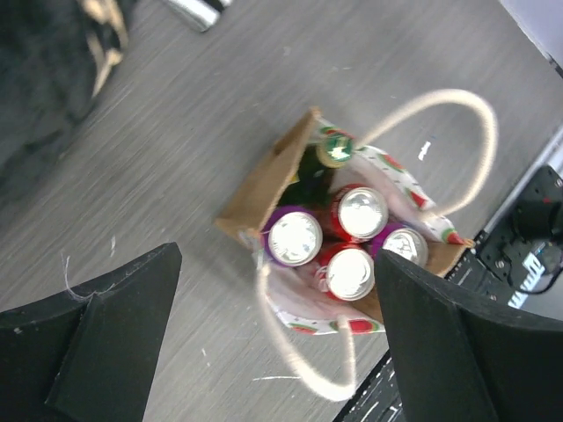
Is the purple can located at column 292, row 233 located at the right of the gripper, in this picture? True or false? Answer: True
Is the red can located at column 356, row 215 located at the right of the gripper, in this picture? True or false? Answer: True
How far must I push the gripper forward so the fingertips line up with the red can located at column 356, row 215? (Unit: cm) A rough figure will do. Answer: 15 cm
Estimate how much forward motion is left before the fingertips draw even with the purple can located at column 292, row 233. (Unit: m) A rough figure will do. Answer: 0.12 m
